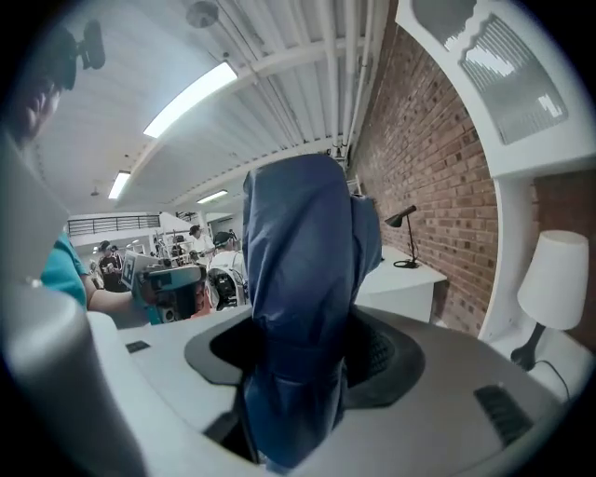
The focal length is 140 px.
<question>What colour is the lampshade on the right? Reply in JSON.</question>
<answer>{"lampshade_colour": "white"}</answer>
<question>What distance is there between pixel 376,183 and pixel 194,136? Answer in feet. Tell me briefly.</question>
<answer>roughly 9.4 feet</answer>
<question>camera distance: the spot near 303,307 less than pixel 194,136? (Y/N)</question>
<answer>Y</answer>
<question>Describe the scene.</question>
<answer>A fisheye view shows a large indoor workspace with a high ceiling, long strip lights and a brick wall along the right. Something wrapped in dark fabric stands upright in the centre, with a desk and lamps beyond it. On the left, a person in a teal top is next to some equipment, with more people and machinery in the background.</answer>
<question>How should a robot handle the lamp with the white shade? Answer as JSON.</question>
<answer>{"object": "lamp with white shade", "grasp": "hold the dark base or stem, not the shade", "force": "gentle but secure", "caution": "keep it upright and avoid pulling the cord"}</answer>
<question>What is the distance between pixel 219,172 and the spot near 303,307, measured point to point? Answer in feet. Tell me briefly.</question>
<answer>roughly 13.1 feet</answer>
